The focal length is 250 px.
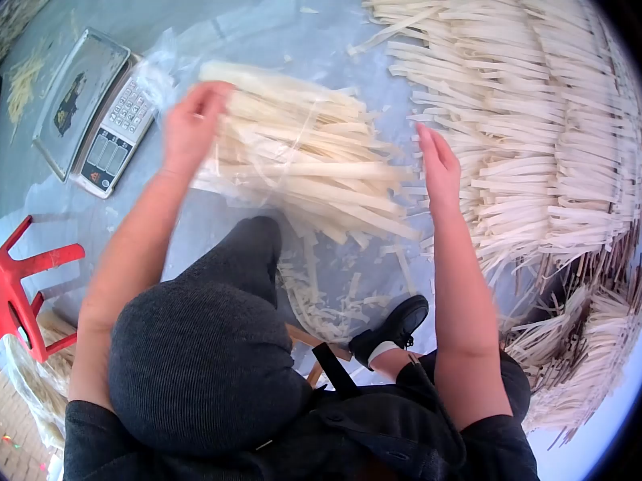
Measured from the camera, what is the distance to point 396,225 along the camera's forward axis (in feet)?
1.223

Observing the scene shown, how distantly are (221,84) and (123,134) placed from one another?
1.088 feet

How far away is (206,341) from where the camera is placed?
157 mm

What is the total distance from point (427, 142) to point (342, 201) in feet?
0.512

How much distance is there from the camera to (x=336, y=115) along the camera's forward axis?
1.308ft

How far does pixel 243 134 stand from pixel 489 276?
834mm

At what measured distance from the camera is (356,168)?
36.9 centimetres

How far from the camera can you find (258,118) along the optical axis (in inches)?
12.99

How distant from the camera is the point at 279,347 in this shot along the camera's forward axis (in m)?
0.191

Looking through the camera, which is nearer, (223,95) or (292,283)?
(223,95)

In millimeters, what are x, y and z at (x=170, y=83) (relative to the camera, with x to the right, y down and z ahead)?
(-276, -299, 328)

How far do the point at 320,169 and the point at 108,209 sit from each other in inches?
21.16

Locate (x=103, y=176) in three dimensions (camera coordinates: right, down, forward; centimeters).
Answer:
(-49.0, -14.7, 38.3)

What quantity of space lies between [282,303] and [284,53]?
1.887 feet

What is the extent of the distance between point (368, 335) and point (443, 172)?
0.487 m

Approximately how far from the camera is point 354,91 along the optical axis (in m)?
0.423

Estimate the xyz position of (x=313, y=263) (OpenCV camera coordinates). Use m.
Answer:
(-0.017, 0.051, 0.555)

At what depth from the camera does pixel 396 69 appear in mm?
432

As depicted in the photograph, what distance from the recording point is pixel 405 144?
49.8cm
